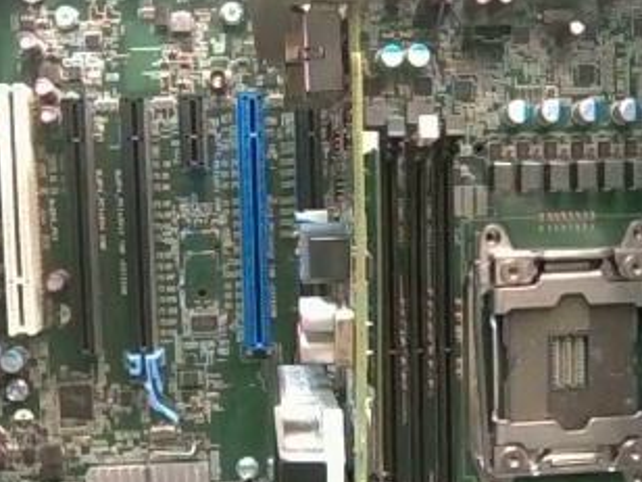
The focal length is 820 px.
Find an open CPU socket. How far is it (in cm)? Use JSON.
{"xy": [557, 364], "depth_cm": 30.3}
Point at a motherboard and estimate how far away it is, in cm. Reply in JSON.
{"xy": [186, 301], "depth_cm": 29.7}
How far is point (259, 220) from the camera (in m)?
0.292
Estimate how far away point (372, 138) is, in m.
0.276
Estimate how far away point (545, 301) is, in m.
0.299
